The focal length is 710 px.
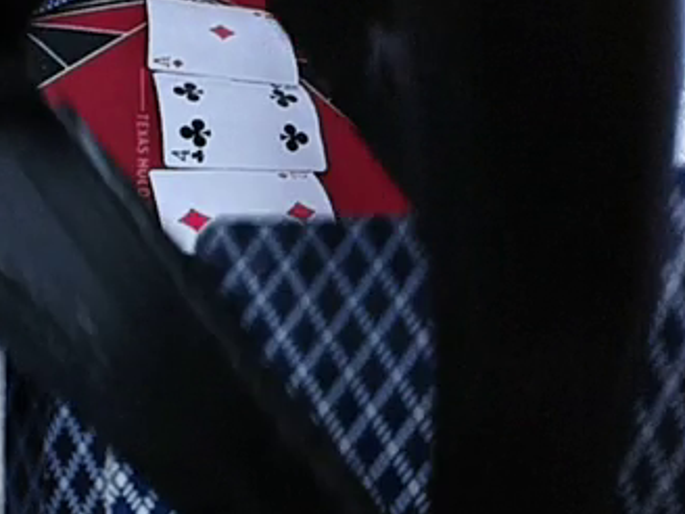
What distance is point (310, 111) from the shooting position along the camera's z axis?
1.239 feet

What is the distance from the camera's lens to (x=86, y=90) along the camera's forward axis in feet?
1.076

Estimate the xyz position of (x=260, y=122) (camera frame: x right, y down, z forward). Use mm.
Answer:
(-42, -69, 360)

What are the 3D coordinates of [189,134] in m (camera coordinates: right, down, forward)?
(-0.074, -0.060, 0.337)

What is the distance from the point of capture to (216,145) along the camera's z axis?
34.1cm

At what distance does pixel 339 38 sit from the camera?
10.6 cm

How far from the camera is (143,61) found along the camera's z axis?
35.1cm

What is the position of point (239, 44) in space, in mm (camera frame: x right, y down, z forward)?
(-56, -118, 382)

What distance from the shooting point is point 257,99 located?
36.6 centimetres

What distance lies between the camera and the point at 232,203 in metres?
0.328

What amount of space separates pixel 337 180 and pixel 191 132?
3.09 inches

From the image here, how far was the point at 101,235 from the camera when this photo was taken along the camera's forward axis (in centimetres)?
4.8

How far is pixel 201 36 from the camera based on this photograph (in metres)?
0.375
